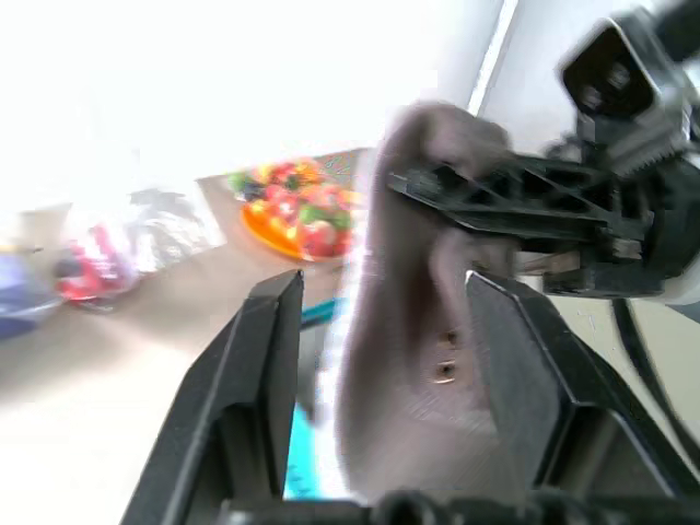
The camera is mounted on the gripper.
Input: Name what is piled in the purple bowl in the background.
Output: The bowl is orange, not purple; it holds colorful, produce-like items.
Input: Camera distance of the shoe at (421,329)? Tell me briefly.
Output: It's about 13.9 centimeters away.
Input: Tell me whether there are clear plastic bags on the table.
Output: Yes, there are.
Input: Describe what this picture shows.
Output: A robot gripper holds a grey-brown shoe-like item above a light table, with colorful produce-like items in an orange container and plastic bags in the blurry background.
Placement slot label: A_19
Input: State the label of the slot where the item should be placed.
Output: The item should be placed in slot A_19.
